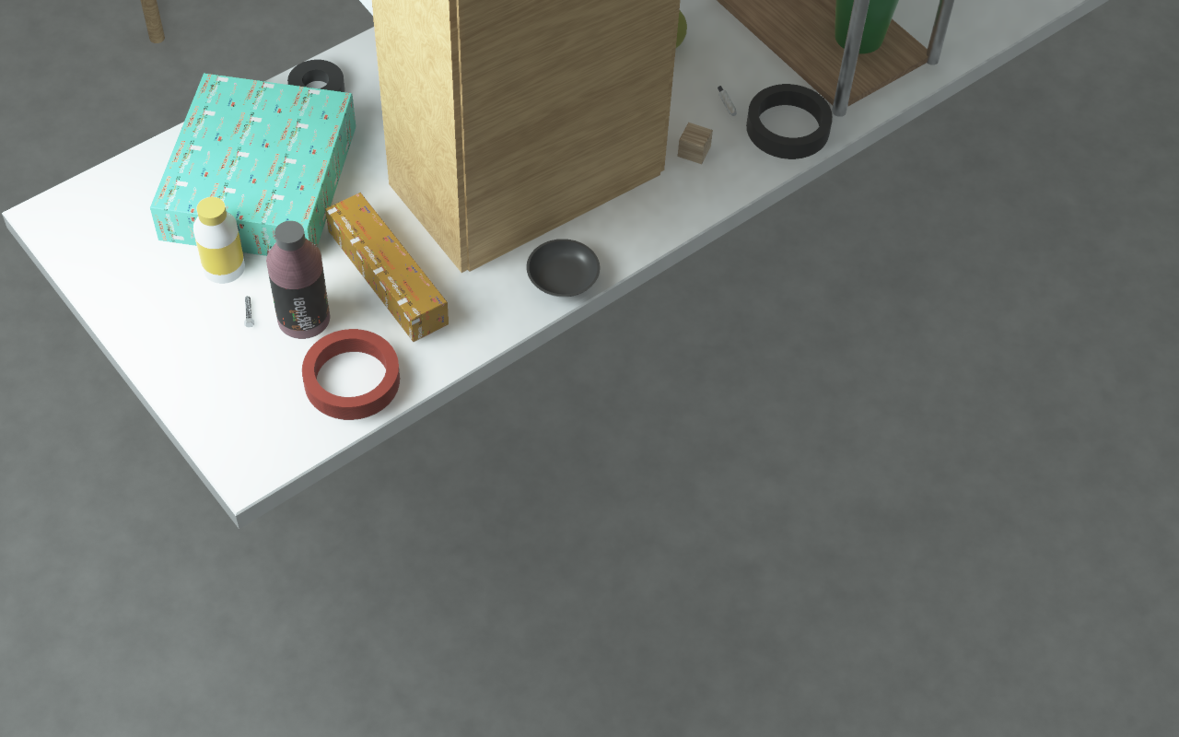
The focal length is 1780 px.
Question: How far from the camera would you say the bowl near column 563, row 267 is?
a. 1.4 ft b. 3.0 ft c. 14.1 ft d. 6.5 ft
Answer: d

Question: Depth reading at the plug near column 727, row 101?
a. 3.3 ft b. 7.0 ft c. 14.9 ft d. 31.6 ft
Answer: b

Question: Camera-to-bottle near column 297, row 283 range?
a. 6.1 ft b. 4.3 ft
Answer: a

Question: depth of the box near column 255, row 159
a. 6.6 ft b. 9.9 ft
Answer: a

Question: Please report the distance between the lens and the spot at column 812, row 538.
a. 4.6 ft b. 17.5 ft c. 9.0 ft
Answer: c

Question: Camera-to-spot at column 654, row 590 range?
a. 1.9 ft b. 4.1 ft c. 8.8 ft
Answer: c

